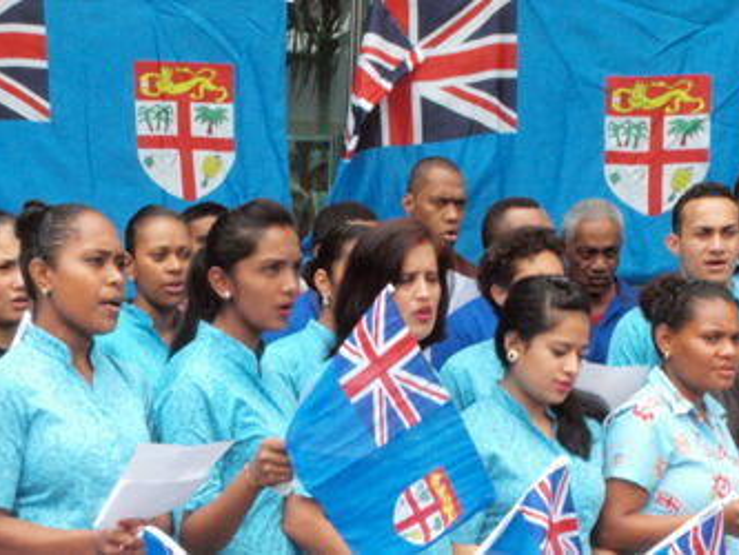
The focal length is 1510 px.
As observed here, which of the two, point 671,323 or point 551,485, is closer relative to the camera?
point 551,485

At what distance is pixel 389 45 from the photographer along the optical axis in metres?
6.07

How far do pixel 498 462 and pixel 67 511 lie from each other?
1.14 metres

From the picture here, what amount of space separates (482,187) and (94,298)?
3.48 meters

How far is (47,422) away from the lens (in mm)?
2765

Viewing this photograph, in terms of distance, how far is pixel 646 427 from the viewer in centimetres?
372

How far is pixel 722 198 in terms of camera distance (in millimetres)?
5161

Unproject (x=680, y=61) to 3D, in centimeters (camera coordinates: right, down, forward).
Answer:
(127, -89, 634)

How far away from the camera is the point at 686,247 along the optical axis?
512cm

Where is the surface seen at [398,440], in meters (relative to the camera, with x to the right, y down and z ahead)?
(0.05, 0.31, 2.89)

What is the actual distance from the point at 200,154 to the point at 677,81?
6.65ft

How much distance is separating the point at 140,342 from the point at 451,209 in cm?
182

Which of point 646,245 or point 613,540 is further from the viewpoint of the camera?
point 646,245

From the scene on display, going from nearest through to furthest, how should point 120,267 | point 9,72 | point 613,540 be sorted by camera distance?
1. point 120,267
2. point 613,540
3. point 9,72

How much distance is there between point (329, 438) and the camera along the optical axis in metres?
2.83

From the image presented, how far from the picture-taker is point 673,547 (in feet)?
10.5

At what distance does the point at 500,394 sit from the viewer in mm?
3665

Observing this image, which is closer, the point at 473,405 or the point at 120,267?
the point at 120,267

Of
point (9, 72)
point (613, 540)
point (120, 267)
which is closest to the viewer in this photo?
point (120, 267)

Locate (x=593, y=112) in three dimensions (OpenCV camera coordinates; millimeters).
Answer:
(911, -676, 6263)

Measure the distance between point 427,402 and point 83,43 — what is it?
3.08 meters

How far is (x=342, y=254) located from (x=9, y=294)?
2.96 feet

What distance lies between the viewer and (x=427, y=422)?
2.90 meters
